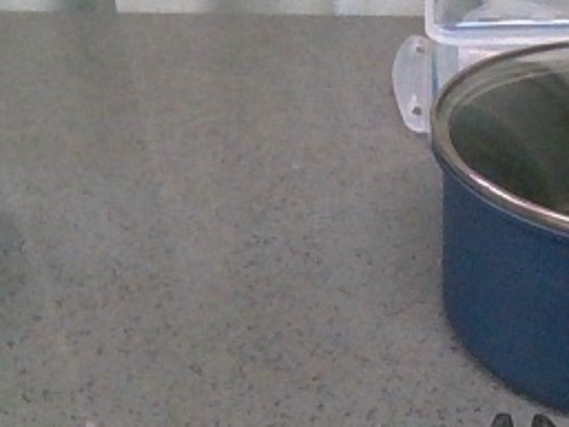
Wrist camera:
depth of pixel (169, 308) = 40.4 cm
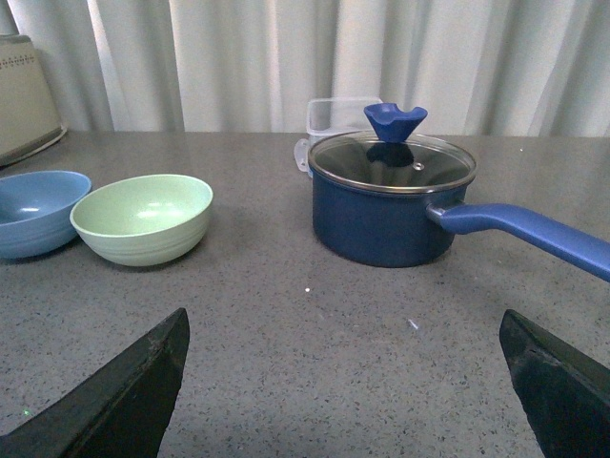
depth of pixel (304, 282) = 36.4 cm
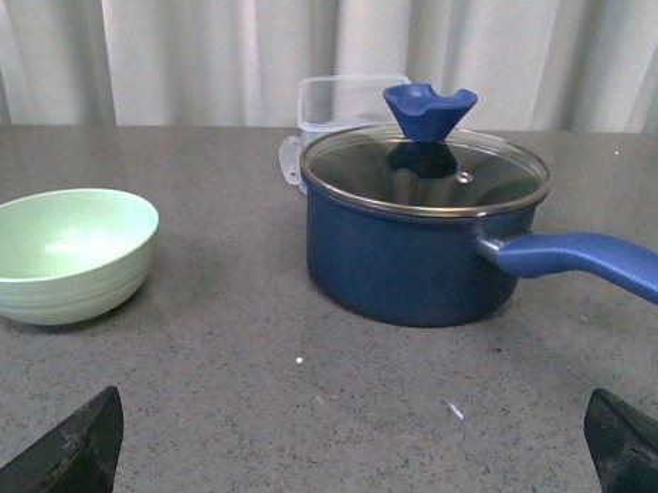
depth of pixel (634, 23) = 75.5 cm
